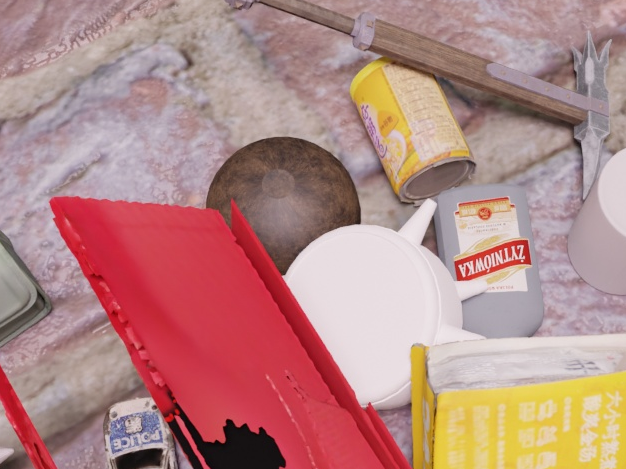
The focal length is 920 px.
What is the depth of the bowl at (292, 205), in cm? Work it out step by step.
Endpoints: (239, 149), (332, 230)
Actual span ~ 9.3 cm
Span in pixels = sqrt((332 - 239)**2 + (230 - 149)**2) = 123 px
Depth = focal length * actual span / span in pixels = 920 * 9.3 / 123 = 69.6 cm
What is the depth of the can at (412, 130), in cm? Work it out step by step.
Endpoints: (380, 57), (441, 192)
Actual span ~ 11.5 cm
Span in pixels = sqrt((441 - 380)**2 + (192 - 57)**2) = 148 px
Depth = focal length * actual span / span in pixels = 920 * 11.5 / 148 = 71.5 cm
